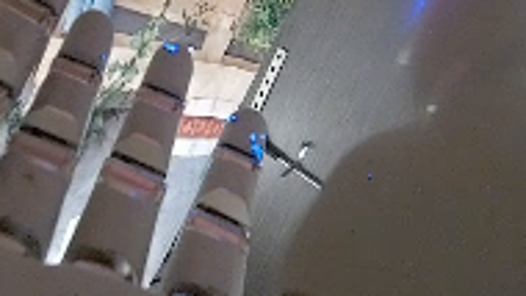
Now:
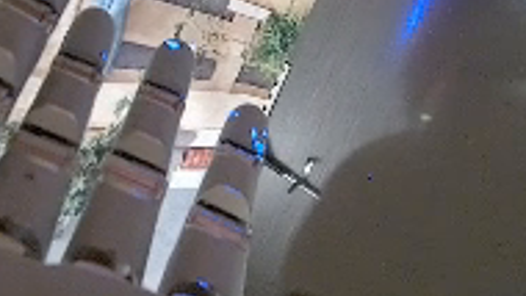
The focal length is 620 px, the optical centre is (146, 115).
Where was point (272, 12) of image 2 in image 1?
out of view
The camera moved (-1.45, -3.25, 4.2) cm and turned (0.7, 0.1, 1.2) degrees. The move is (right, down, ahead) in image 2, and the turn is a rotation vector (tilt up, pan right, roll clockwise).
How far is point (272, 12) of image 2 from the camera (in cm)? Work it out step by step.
Same point in image 1: out of view, so can't triangulate
Depth ≈ 84.0 cm
